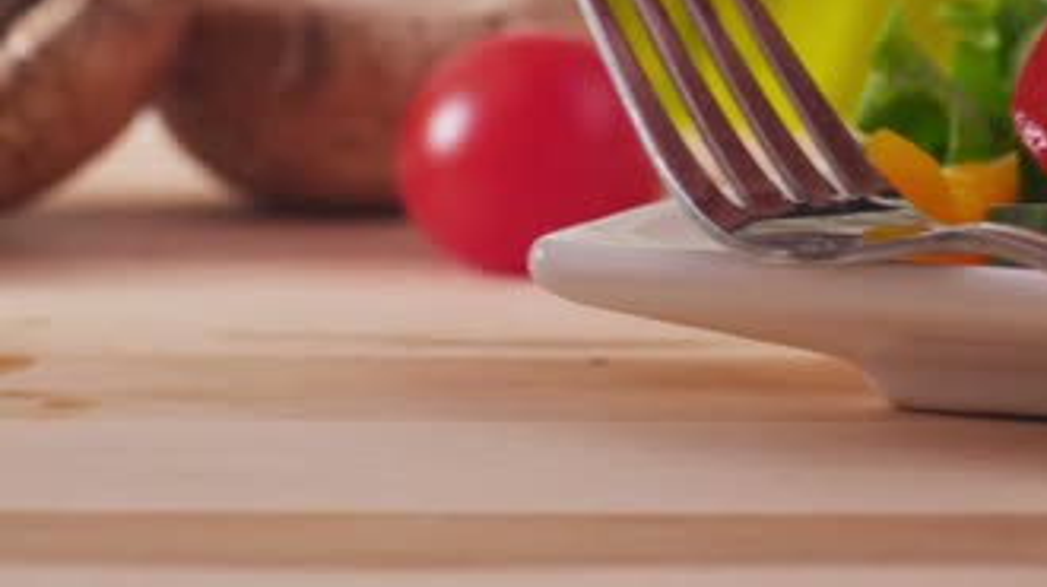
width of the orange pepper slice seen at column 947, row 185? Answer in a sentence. The estimated width of the orange pepper slice seen at column 947, row 185 is 1.0 centimetres.
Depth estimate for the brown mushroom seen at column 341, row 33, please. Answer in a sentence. The distance from the camera to the brown mushroom seen at column 341, row 33 is 52.6 centimetres.
